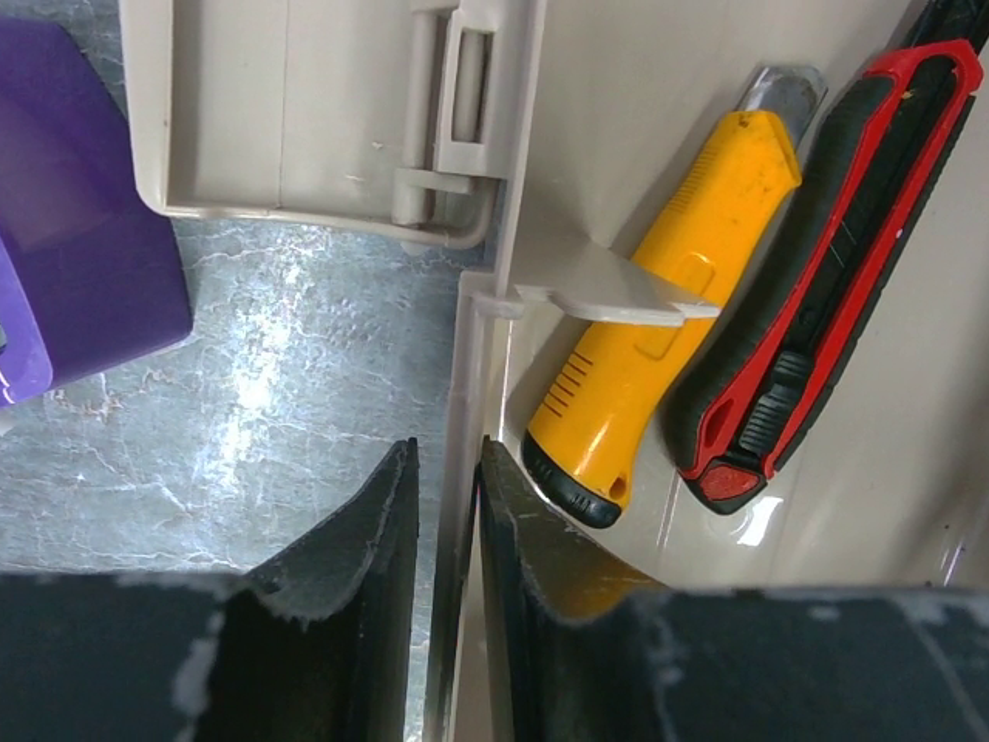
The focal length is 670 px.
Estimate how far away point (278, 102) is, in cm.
12.2
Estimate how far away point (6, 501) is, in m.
0.22
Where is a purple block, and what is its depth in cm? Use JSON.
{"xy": [6, 116], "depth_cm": 14.5}
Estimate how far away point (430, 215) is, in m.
0.13
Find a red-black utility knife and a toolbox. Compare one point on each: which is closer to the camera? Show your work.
Red-black utility knife: pixel (744, 402), depth ≈ 19.5 cm
Toolbox: pixel (507, 119), depth ≈ 11.2 cm
Compare the depths: 11.2 < 19.5
Answer: toolbox
